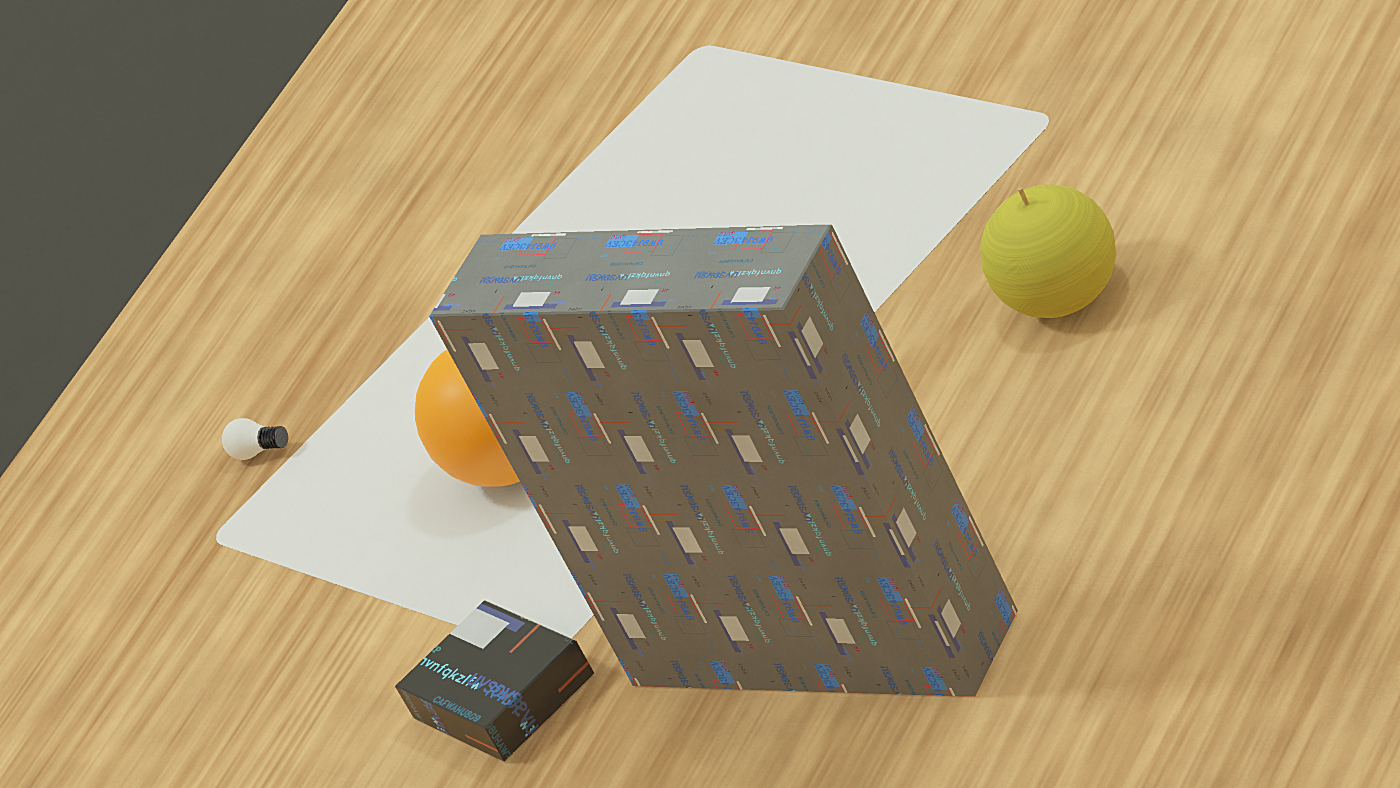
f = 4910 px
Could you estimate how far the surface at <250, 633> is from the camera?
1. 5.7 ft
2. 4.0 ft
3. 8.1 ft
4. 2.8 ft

3

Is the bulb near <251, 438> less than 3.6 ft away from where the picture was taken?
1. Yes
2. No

2

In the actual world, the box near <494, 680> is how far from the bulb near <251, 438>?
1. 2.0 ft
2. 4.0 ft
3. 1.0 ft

3

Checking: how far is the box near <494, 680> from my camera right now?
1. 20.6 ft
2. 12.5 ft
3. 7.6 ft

3

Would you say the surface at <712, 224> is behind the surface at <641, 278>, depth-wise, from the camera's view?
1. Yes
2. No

1

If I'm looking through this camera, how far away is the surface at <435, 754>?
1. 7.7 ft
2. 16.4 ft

1

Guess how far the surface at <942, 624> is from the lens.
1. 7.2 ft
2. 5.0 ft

1

